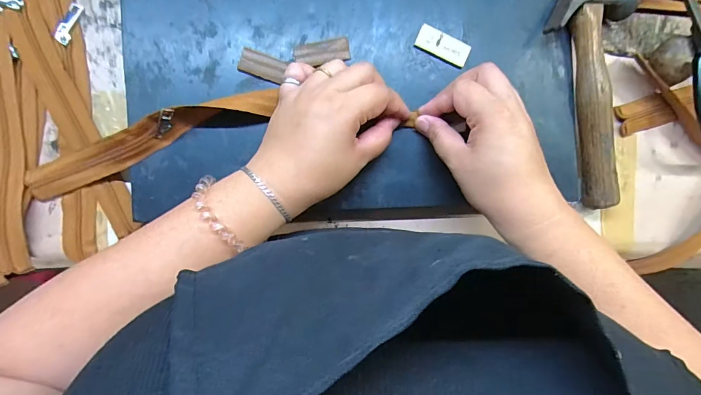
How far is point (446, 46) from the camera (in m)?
0.33
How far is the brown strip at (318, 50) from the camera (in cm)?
32.8
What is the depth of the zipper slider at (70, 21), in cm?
33.9
